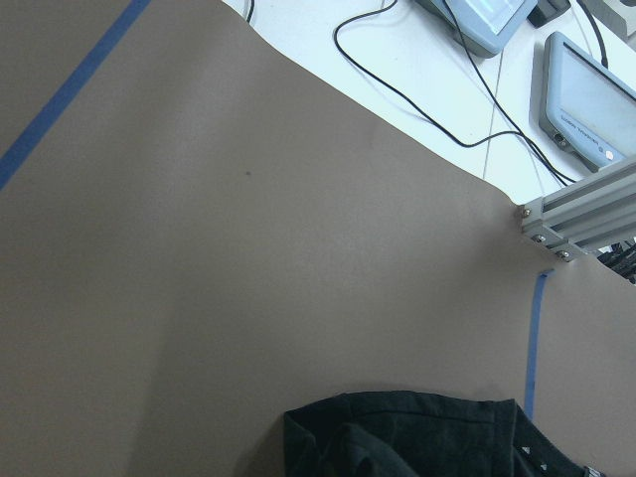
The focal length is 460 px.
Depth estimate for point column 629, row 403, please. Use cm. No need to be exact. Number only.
42
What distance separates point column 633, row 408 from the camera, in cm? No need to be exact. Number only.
42
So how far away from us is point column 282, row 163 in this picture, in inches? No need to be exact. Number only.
13
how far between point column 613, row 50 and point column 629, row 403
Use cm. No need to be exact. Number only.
78
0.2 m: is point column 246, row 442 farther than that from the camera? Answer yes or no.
yes
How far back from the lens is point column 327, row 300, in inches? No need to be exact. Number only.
12
